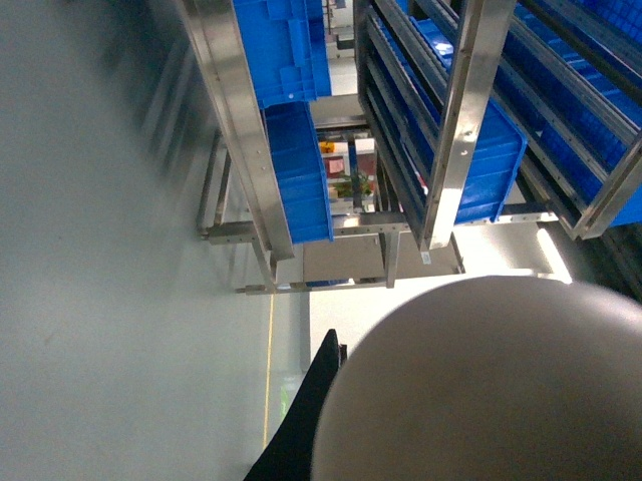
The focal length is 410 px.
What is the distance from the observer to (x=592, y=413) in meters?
0.069

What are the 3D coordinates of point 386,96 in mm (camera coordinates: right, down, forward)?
(229, -616, 1618)

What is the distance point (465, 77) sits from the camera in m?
0.912

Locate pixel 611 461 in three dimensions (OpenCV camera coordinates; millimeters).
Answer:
(46, 35, 65)

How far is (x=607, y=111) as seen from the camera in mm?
1298

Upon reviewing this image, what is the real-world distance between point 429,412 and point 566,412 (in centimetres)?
2.3

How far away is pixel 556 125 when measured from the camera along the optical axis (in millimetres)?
1552

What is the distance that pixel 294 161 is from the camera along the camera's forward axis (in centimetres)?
122.0

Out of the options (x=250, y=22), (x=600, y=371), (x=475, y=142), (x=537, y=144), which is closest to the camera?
(x=600, y=371)

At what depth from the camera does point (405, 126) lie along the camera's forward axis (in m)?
1.495

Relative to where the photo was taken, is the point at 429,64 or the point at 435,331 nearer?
the point at 435,331

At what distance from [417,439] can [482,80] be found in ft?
3.299

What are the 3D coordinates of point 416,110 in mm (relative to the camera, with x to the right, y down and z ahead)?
(290, -463, 1340)

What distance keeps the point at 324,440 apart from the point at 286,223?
4.144 feet

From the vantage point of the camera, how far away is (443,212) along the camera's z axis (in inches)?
53.04

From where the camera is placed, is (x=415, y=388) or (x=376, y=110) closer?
(x=415, y=388)

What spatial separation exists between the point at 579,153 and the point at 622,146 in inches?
6.50

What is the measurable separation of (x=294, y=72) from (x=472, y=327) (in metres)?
0.951

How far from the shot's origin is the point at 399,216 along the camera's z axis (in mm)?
1735

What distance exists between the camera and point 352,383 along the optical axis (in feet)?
0.295

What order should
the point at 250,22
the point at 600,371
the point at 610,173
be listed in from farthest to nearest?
1. the point at 610,173
2. the point at 250,22
3. the point at 600,371

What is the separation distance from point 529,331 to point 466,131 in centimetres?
106.6

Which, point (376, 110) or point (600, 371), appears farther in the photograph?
point (376, 110)
